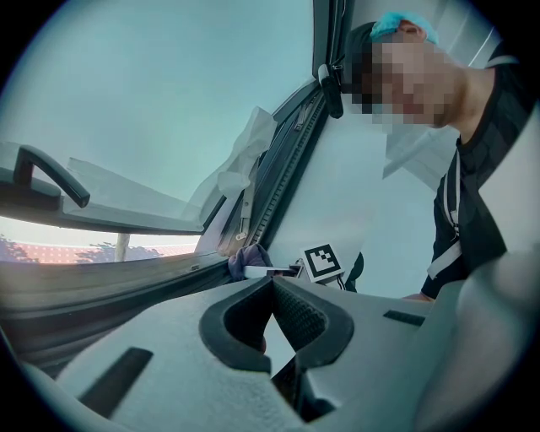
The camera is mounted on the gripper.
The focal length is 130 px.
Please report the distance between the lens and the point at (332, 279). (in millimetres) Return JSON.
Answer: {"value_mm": 201}
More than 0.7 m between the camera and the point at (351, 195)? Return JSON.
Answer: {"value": false}
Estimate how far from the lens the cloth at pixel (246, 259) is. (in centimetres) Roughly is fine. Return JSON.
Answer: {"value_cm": 26}
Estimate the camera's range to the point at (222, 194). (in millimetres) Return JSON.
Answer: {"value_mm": 355}
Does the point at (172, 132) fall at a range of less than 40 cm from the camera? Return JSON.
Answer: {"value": true}
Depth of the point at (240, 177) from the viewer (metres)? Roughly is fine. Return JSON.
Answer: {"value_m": 0.33}
